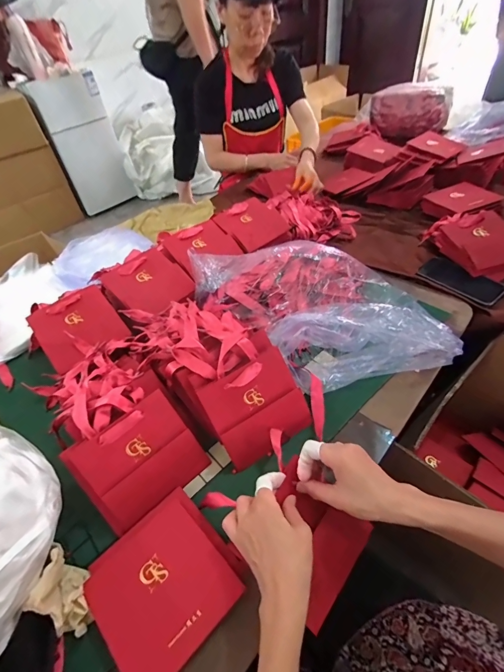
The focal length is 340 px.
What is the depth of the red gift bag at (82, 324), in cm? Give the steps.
Edges: (38, 346), (111, 304)
Actual size ≈ 16.2 cm
Size in the image = √((111 − 38)² + (346 − 304)²) = 84 px
Depth = focal length × actual size / size in the image = 340 × 16.2 / 84 = 65.6 cm
